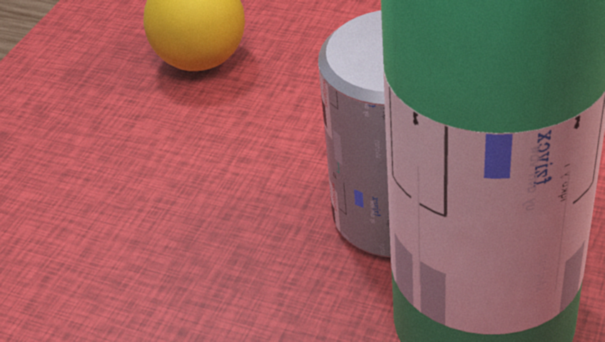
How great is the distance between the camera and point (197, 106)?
0.653 m

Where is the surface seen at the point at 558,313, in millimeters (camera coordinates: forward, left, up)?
(459, -112, -62)

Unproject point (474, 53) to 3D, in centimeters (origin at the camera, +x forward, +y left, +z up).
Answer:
(35.6, -5.8, 4.0)

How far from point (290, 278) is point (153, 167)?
0.123 meters

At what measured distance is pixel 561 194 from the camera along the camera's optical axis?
405 millimetres

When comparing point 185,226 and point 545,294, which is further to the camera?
point 185,226

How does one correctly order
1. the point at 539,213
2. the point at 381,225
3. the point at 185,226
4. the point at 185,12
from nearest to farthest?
the point at 539,213 < the point at 381,225 < the point at 185,226 < the point at 185,12

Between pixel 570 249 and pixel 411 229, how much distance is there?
0.217 ft

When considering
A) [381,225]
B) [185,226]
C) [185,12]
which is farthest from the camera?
[185,12]

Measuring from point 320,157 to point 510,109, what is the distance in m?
0.248

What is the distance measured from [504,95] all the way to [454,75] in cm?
1.9

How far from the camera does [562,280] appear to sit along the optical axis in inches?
17.51

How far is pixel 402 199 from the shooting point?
433mm

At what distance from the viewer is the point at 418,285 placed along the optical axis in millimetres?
456

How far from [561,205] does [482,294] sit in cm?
5.4

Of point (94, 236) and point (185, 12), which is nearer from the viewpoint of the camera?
point (94, 236)

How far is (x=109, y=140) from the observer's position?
636 mm

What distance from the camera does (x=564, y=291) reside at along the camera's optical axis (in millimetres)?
452

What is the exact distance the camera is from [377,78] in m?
0.480

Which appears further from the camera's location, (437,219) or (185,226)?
(185,226)

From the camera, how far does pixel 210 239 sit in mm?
567

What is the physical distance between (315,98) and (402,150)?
0.791 ft

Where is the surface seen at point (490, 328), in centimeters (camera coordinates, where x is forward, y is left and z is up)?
(45.2, -8.1, -6.8)
